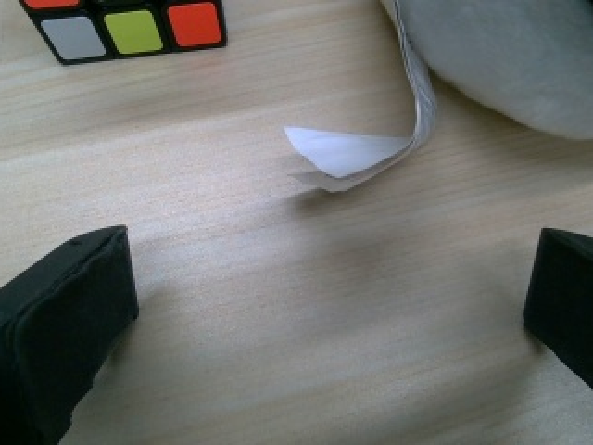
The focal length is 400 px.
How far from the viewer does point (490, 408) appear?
0.088 m

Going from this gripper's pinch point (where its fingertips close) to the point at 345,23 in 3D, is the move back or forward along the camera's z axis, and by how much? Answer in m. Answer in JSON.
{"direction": "forward", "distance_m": 0.028}

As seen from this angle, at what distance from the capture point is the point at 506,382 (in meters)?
0.091

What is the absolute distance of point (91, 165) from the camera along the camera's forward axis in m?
0.115

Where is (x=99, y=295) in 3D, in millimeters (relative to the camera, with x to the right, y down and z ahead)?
(-35, 13, 70)

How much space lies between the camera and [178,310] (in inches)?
3.84

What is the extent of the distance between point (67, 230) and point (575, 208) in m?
0.138

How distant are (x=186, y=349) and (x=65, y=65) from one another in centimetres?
10.3

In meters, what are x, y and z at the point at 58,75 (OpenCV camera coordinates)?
(-0.078, -0.048, 0.131)

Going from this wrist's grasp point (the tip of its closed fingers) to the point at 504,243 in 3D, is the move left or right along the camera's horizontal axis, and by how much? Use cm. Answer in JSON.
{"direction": "right", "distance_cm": 4.6}

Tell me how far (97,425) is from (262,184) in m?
0.069

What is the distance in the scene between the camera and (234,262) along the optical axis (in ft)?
0.338

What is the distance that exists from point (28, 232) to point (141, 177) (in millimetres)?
32

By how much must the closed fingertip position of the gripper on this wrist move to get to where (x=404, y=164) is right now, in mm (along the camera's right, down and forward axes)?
(22, -24, 2)

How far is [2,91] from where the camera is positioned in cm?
12.7

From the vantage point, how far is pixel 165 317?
97mm

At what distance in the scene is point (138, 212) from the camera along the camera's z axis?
109 millimetres

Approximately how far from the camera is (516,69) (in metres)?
0.086

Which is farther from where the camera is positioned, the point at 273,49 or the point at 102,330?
the point at 273,49

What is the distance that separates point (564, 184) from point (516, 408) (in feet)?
0.209

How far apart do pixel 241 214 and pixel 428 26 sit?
0.224ft

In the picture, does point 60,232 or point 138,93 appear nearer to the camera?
point 60,232

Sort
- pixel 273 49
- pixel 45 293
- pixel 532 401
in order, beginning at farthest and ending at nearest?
pixel 273 49, pixel 532 401, pixel 45 293

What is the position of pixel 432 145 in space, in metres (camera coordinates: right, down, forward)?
(0.040, -0.023, 0.119)

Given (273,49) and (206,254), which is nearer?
(206,254)

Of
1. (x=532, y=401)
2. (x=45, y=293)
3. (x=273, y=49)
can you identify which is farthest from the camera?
(x=273, y=49)

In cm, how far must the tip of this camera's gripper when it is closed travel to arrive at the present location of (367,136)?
3.6
